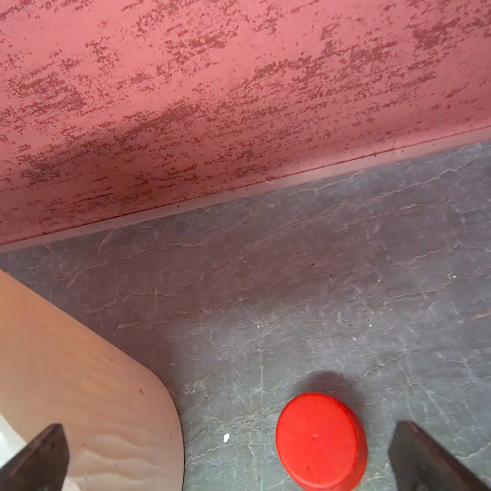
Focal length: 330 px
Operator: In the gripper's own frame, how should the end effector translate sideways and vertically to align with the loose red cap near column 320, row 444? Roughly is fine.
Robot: 72 mm to the right, then 149 mm down
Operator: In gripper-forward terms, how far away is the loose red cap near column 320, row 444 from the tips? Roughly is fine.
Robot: around 108 mm
